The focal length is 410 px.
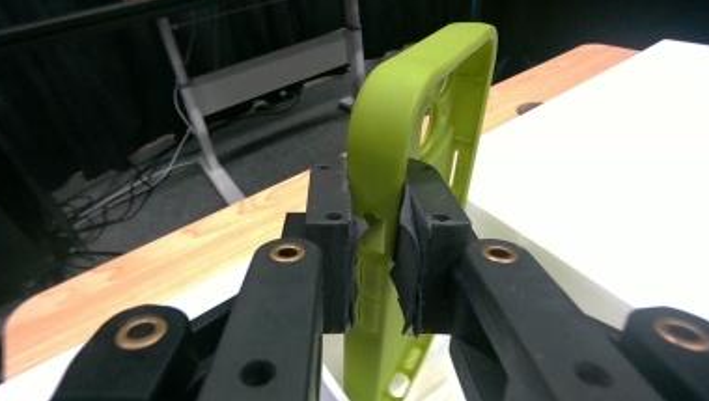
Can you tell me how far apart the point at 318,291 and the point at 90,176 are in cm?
203.3

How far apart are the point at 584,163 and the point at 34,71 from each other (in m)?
1.832

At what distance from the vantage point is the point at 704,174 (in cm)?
33.3

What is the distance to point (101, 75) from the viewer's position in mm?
1609

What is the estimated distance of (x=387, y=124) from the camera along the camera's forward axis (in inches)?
3.80

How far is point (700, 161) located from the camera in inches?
13.70

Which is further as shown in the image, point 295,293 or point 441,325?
point 441,325

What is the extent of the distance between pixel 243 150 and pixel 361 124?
1772mm

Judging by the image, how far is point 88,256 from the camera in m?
1.284

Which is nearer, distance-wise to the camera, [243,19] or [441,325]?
[441,325]

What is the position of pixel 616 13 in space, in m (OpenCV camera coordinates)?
(0.745, -0.531, 1.177)

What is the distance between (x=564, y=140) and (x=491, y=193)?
114 mm

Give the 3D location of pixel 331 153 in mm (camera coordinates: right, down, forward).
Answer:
(-98, -193, 1689)

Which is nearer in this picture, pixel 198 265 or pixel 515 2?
pixel 198 265

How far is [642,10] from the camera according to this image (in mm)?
1115

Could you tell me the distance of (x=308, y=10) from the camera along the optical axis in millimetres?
1963

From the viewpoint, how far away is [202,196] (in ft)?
5.136
